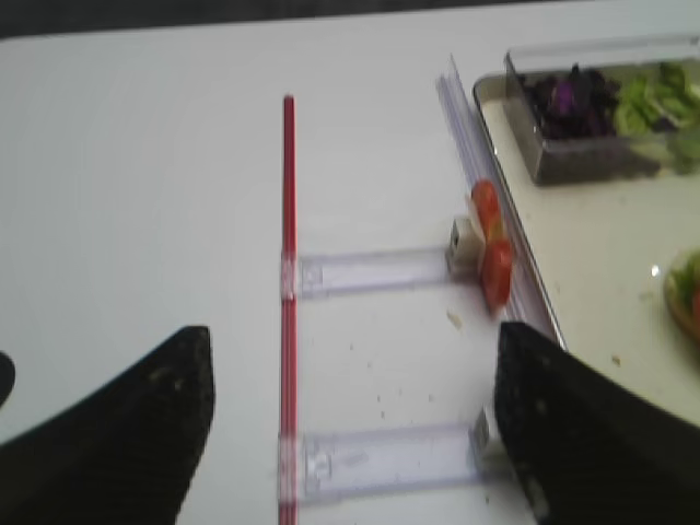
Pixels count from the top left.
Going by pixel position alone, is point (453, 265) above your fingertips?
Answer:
Yes.
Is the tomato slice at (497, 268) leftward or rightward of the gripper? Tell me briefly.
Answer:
My answer: right.
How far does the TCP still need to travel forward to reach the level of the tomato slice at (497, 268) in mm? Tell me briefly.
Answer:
Looks like 224 millimetres.
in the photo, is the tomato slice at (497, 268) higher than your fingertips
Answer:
Yes.
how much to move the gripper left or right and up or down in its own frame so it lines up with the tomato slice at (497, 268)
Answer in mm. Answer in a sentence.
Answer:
It's 99 millimetres to the right and 81 millimetres down in the gripper's frame.
